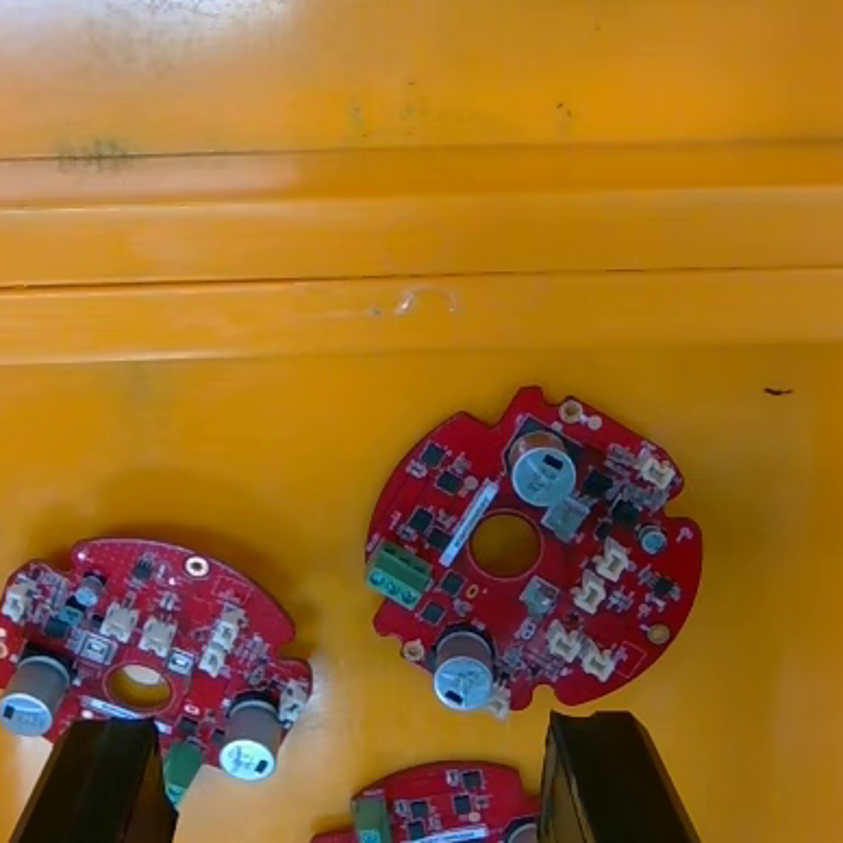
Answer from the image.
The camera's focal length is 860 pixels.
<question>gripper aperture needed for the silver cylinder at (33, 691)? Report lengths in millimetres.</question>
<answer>14 mm</answer>
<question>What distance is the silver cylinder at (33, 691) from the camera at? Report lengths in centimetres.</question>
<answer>23.2 cm</answer>
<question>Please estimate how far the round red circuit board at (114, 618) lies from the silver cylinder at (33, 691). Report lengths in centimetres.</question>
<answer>3.1 cm</answer>
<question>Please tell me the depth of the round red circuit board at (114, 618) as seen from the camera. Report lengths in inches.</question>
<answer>9.1 in</answer>
